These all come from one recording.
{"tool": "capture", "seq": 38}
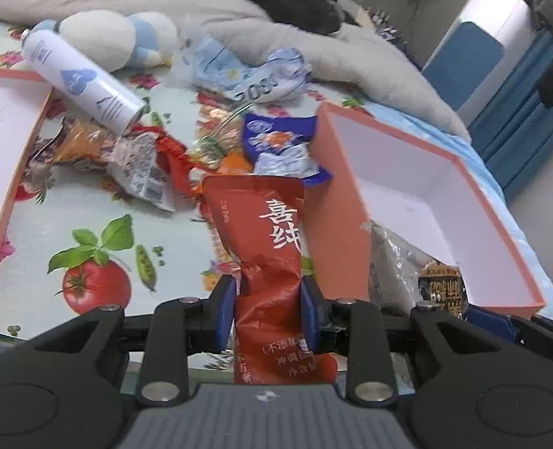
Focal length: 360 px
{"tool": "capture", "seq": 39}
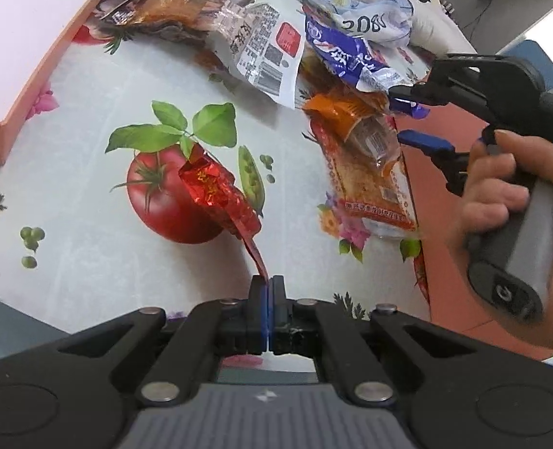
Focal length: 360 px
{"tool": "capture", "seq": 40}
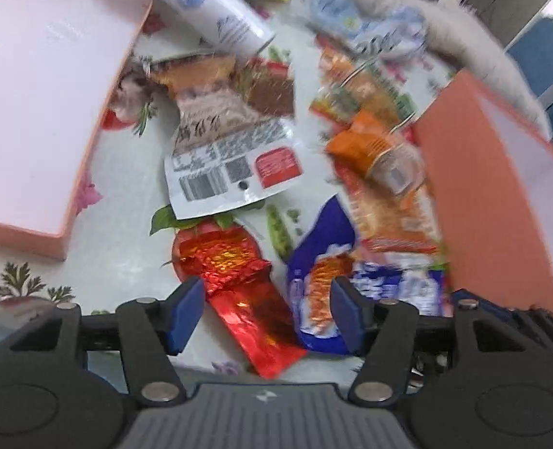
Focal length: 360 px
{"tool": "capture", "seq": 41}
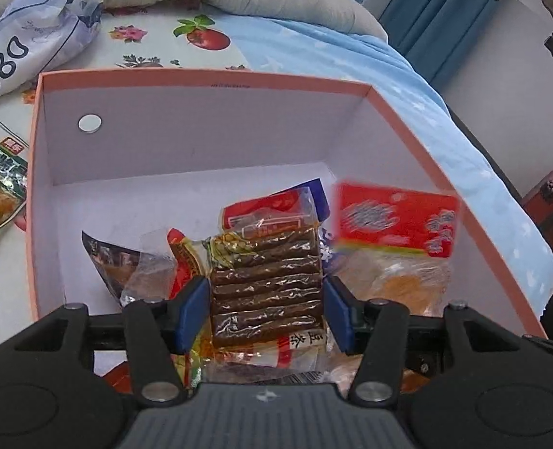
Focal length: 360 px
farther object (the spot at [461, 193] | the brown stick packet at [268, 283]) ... The spot at [461, 193]
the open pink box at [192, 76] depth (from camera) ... 25.1 centimeters
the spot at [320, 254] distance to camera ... 16.2 centimeters
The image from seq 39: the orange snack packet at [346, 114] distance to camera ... 33.7 centimeters
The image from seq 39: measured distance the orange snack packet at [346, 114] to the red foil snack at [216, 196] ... 21.0 centimeters
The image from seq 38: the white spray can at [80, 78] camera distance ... 39.6 centimeters
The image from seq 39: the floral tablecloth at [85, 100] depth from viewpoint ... 19.9 centimeters
